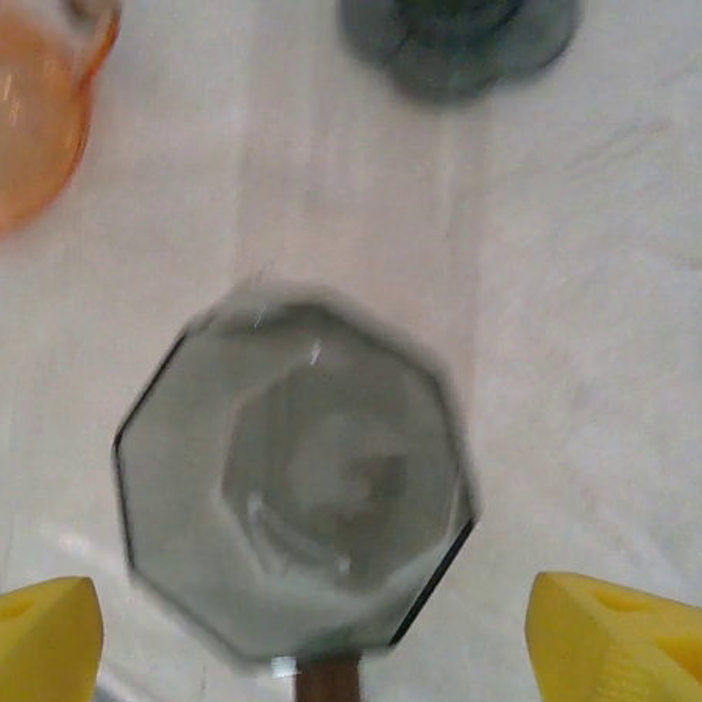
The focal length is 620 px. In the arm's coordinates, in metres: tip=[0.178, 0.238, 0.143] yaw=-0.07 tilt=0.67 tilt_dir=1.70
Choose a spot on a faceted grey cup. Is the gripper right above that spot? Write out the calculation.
Faceted grey cup: at (297, 476)
Where the gripper would land: (338, 576)
Offset right in the picture: about -0.008 m
Offset up in the picture: about 0.020 m
Picture right, in the arm's axes = (cos(yaw), sin(yaw)) = (cos(-0.07), sin(-0.07)) = (0.998, -0.070)
Picture up, in the arm's axes = (-sin(yaw), cos(yaw)) = (0.070, 0.998)
Move = offset right * picture right + offset up * picture up = -0.008 * (0.998, -0.070) + 0.020 * (0.070, 0.998) = (-0.007, 0.021) m
New position = tip + move = (0.178, 0.238) + (-0.007, 0.021) = (0.171, 0.259) m
Distance to move = sqrt((-0.007)^2 + 0.021^2) = 0.022 m
Lined up (within 0.02 m)? 0.022 >= 0.02, so no
